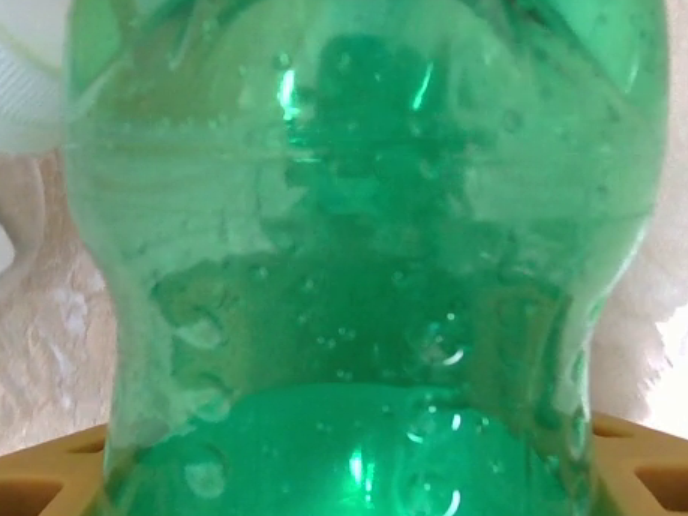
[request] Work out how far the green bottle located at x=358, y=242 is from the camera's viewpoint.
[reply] ~5.4 cm
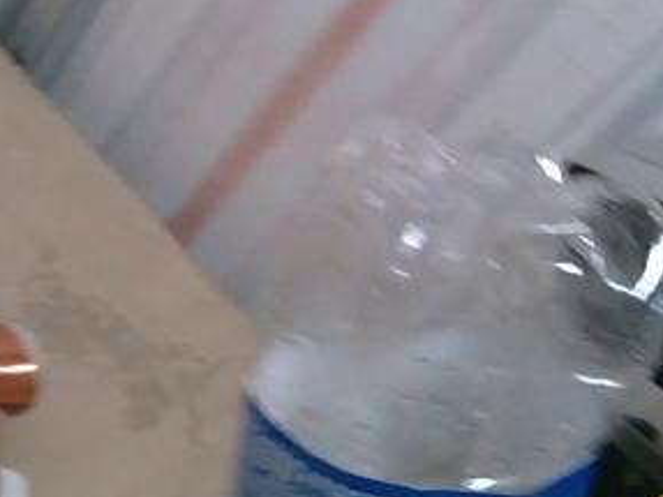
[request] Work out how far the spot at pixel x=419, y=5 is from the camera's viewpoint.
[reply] ~77.7 cm
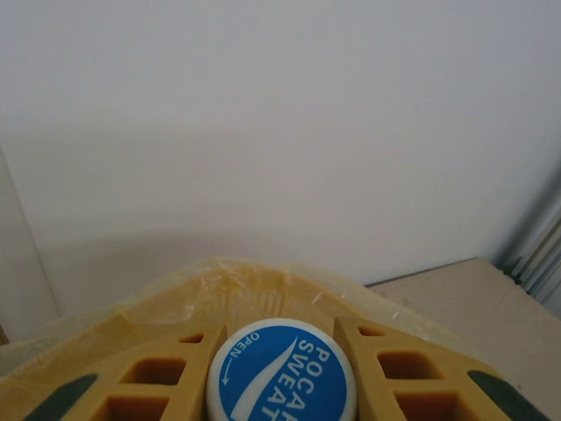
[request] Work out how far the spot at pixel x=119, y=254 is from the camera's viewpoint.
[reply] ~43.2 cm
